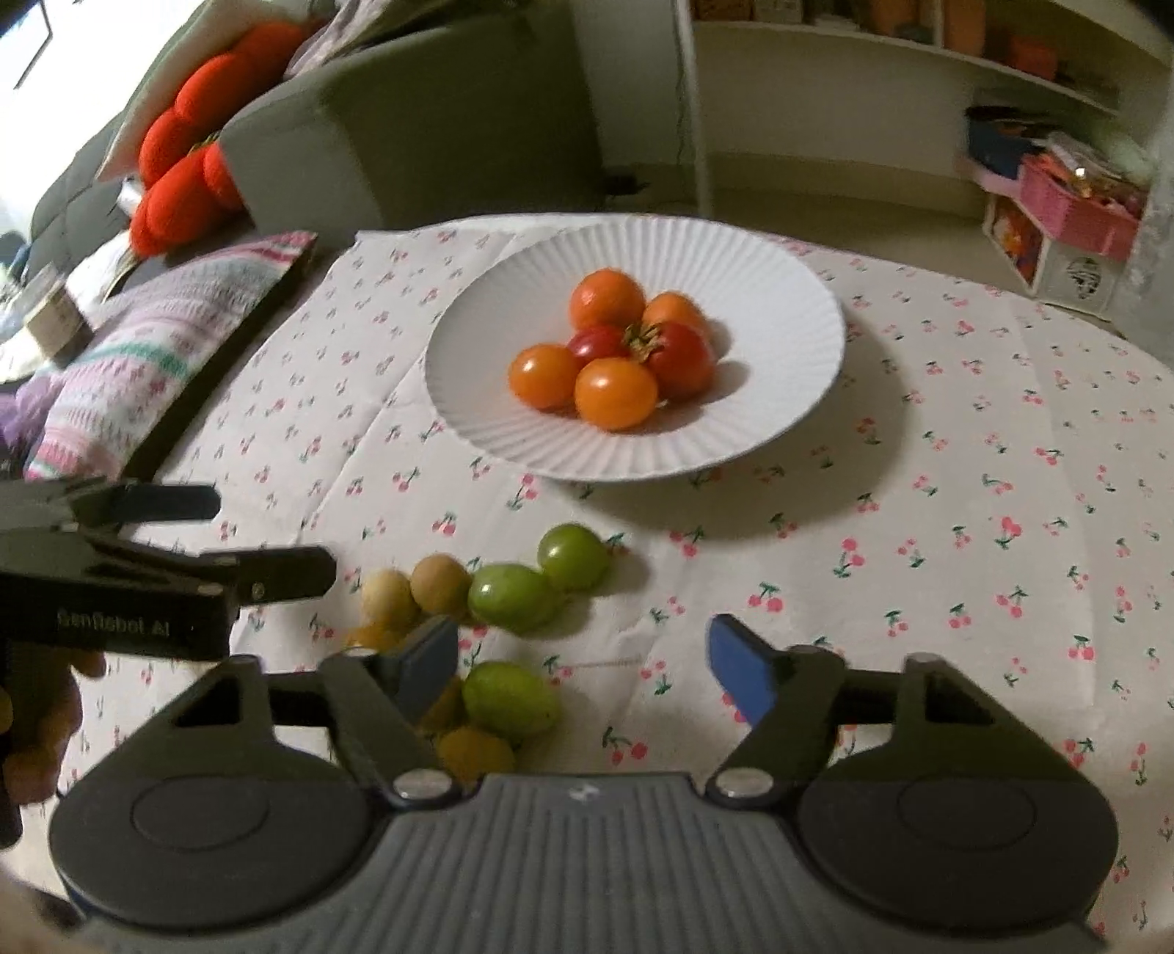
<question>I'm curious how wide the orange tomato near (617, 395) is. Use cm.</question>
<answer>3.7 centimetres</answer>
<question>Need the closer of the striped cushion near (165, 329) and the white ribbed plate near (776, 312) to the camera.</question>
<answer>the white ribbed plate</answer>
